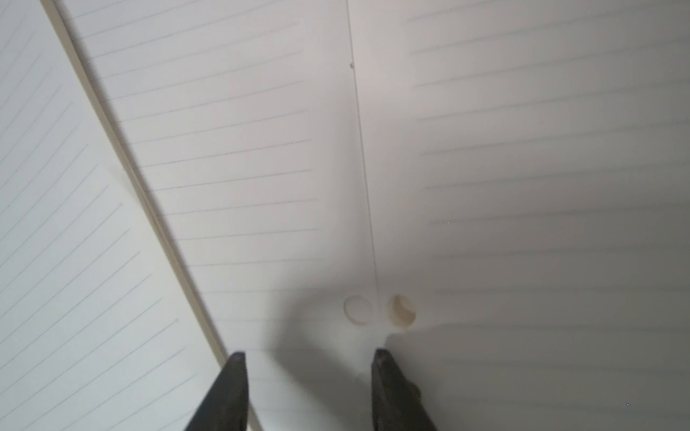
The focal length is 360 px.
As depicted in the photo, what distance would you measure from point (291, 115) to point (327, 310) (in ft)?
0.171

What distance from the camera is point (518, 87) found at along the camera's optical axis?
84 mm

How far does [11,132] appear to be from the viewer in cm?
12.9

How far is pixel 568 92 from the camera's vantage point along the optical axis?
3.24 inches

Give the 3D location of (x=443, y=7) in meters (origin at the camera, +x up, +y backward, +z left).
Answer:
(0.048, -0.086, -0.024)

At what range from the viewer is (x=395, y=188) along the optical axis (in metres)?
0.094

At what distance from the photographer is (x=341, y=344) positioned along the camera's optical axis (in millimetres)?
103

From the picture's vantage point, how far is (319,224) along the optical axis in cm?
10.0

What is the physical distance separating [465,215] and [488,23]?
0.044 metres

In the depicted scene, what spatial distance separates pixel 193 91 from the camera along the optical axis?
10.6cm

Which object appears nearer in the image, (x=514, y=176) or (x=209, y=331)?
(x=514, y=176)

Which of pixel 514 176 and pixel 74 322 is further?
pixel 74 322

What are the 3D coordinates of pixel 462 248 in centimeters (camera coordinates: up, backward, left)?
(-0.7, -9.2, -2.9)

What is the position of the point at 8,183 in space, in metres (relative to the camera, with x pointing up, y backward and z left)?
(0.012, -0.132, 0.133)

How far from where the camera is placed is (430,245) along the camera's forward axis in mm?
94

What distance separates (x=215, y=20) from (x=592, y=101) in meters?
0.102

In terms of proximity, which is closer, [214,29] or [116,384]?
[214,29]

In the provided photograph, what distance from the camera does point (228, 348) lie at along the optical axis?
11.2cm

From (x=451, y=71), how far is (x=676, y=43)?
4.4cm

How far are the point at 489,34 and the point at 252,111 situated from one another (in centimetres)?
6.6

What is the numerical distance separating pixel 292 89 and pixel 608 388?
100 mm
